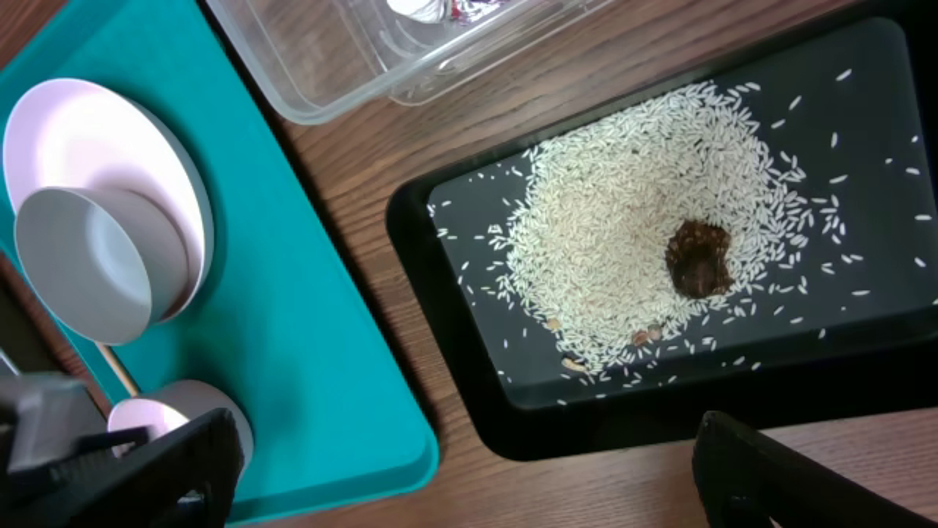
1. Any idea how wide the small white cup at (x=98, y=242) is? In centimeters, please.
Roughly 12.0 centimeters
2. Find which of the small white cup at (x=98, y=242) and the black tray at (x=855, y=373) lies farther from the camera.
The small white cup
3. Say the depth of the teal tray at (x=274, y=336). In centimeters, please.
Roughly 37.4 centimeters
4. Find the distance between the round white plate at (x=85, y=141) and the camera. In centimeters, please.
Roughly 35.6 centimeters
